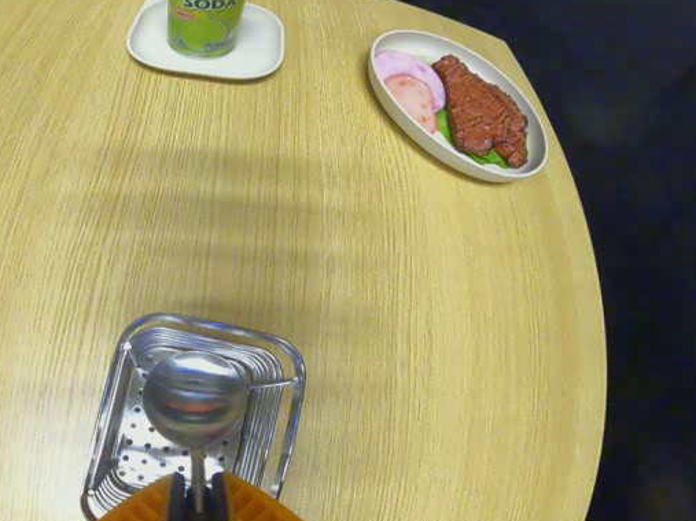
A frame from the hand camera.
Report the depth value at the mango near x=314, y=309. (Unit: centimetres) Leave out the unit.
Not in frame.
Checking: how far is the spot at pixel x=416, y=357 from my camera right now (centimetres)? Leave out the unit.
30.2
